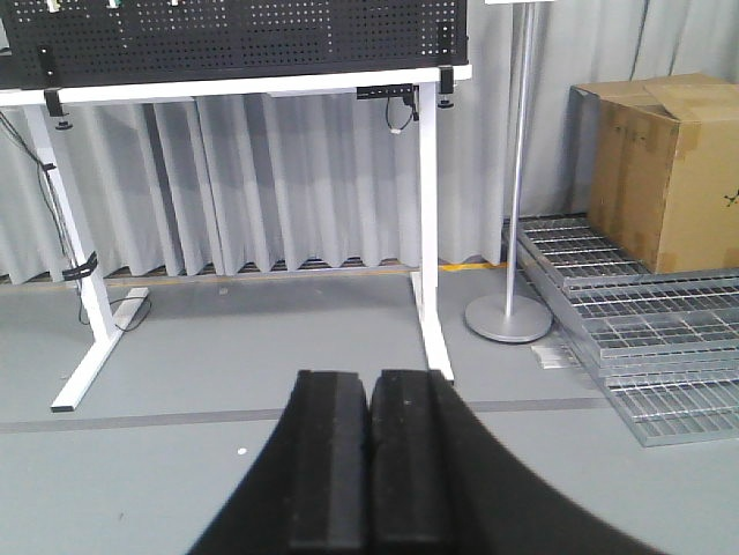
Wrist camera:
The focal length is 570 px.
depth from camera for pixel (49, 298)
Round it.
7 ft or so.

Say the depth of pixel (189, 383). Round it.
About 5 ft.

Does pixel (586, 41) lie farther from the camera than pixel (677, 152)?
Yes

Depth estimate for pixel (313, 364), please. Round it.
6 ft.

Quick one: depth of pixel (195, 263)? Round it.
About 7 ft from the camera.

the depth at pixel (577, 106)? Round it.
The camera is 7 ft from pixel (577, 106).

